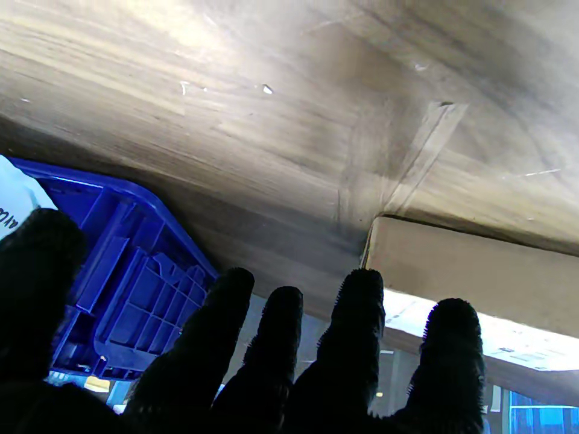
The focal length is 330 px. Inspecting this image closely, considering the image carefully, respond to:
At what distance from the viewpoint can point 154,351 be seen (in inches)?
10.86

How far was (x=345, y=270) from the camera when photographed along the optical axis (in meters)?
0.310

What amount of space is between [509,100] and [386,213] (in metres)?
0.094

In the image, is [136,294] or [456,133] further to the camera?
[136,294]

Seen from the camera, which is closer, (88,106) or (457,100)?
(457,100)

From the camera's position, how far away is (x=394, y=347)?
0.536m

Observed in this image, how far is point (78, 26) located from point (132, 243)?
0.493ft

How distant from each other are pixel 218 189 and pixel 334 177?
0.304ft

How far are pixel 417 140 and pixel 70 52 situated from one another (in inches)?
6.68

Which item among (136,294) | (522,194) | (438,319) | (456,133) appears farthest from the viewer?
(136,294)

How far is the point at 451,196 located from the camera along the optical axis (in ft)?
0.575

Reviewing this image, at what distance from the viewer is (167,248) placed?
0.944ft

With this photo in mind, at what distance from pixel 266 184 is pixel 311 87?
0.283 feet

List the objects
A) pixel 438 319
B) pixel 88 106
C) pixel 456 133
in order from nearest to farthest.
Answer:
pixel 438 319
pixel 456 133
pixel 88 106

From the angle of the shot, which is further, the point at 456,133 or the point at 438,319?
the point at 456,133

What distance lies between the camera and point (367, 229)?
0.750 ft

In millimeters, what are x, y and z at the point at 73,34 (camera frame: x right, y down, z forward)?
(-99, -84, 142)

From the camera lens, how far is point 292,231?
0.876ft

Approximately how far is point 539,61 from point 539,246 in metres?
0.121

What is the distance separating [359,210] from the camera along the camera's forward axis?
0.211 metres

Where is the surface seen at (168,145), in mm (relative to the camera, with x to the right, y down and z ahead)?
(-77, -46, 204)

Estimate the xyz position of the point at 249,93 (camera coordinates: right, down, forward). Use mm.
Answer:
(-18, -55, 147)

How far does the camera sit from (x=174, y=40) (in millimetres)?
132
